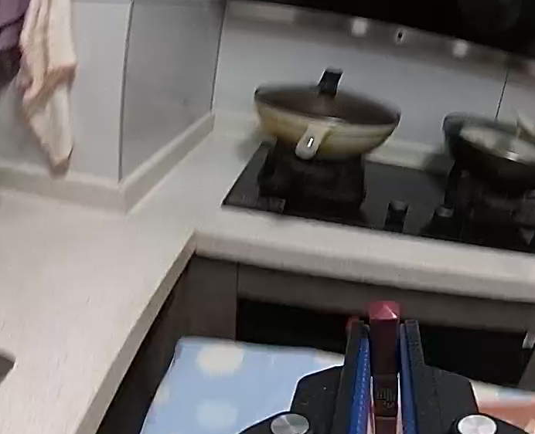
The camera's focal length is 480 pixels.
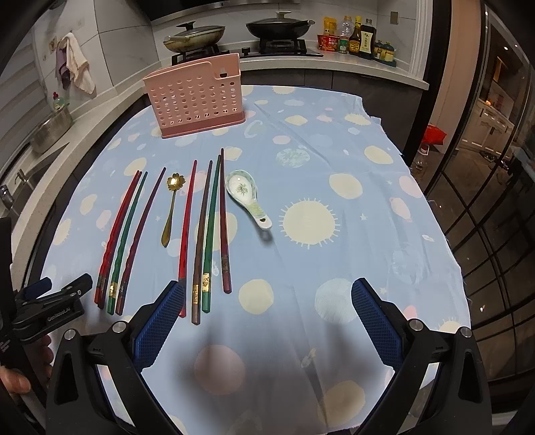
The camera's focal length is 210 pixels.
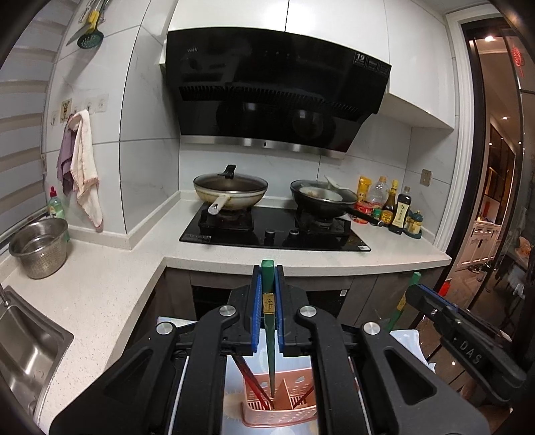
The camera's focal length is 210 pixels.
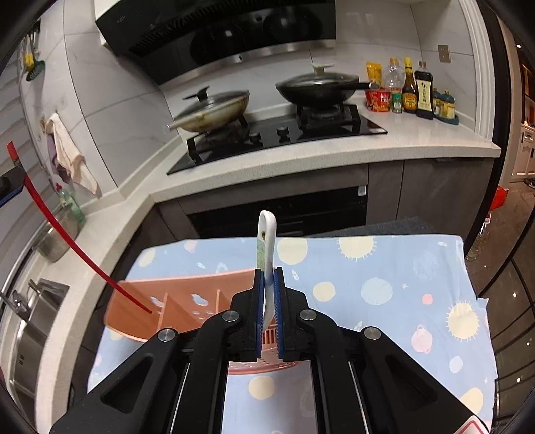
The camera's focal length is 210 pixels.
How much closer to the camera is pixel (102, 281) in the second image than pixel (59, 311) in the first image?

36.7cm

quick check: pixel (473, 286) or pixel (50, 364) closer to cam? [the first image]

pixel (50, 364)

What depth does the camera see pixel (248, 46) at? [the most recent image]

65.4cm

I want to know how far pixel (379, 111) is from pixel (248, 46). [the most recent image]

65.3cm

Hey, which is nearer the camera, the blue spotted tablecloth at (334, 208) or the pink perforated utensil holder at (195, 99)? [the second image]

the blue spotted tablecloth

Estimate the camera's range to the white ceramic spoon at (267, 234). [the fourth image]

10.6cm

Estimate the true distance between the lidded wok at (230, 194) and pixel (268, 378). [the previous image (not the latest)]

61.2cm

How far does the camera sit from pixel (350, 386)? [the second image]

13.0cm

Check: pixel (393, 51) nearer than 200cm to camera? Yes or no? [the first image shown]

yes

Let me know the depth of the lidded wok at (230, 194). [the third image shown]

73.7cm

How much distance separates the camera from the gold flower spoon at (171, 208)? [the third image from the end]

25.7cm

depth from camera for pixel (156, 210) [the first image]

84.0cm

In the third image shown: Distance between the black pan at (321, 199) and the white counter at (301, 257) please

25.1cm

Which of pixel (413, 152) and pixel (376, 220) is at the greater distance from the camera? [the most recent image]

pixel (376, 220)

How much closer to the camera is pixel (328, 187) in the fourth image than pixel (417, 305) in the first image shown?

23.2cm

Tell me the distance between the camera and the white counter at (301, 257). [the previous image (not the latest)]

69.6cm

